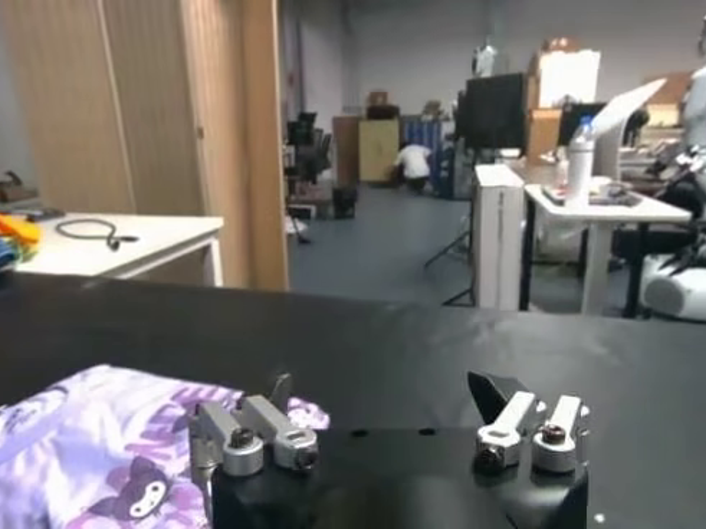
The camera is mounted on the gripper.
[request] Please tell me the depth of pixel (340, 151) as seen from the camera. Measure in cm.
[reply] 777.6 centimetres
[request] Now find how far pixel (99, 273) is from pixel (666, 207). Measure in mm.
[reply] 1497 millimetres
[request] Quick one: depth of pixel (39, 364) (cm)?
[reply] 56.8 centimetres
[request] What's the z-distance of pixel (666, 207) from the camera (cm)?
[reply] 136.0 centimetres
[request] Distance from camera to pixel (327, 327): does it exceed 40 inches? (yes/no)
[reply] No
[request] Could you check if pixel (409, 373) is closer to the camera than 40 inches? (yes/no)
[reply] Yes
